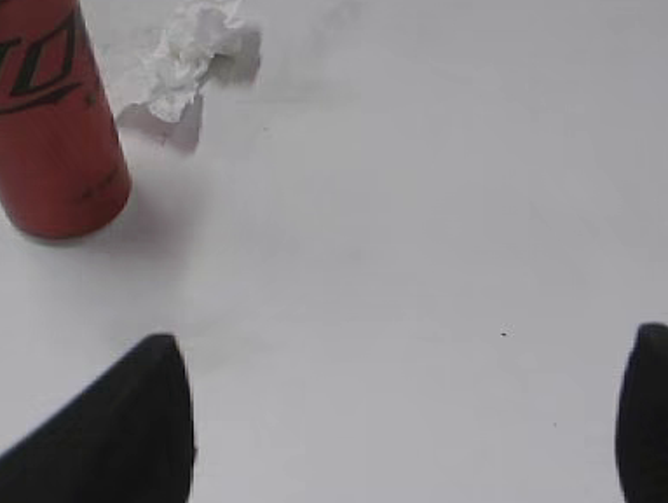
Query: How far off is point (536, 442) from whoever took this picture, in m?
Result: That's 0.34 m.
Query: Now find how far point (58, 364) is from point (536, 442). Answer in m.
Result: Looks like 0.20 m.
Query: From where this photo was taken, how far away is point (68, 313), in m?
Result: Roughly 0.38 m.
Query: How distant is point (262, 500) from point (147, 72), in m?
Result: Approximately 0.23 m.
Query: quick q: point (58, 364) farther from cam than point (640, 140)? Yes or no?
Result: No.
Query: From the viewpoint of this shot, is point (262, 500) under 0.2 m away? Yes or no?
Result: No.
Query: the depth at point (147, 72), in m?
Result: That's 0.45 m.
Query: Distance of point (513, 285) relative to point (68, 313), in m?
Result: Just about 0.19 m.
